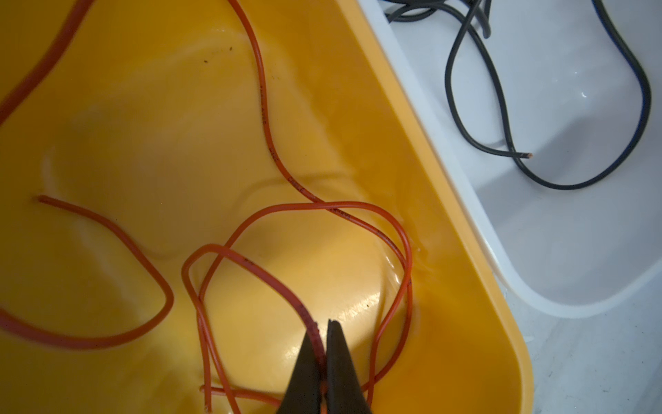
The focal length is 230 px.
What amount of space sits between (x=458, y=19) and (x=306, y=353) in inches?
7.33

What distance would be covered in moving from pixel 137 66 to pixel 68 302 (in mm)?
105

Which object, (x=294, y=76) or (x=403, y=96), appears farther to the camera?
(x=294, y=76)

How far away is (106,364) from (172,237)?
2.23 inches

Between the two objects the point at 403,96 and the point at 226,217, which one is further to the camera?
the point at 226,217

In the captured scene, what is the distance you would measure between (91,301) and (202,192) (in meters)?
0.067

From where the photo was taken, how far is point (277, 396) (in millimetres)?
144

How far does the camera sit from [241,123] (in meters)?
0.130

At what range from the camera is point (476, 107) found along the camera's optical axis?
0.151 metres

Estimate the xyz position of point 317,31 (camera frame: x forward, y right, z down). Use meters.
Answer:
(0.091, -0.003, -0.063)

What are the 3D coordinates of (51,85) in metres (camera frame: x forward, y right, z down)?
(0.096, -0.113, -0.046)

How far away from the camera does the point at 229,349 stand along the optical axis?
0.452 feet

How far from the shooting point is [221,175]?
0.428 ft

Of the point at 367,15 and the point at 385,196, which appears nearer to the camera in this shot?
the point at 367,15

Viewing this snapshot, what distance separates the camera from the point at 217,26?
0.115 metres

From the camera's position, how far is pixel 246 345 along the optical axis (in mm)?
139

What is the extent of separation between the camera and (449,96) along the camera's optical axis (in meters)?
0.137
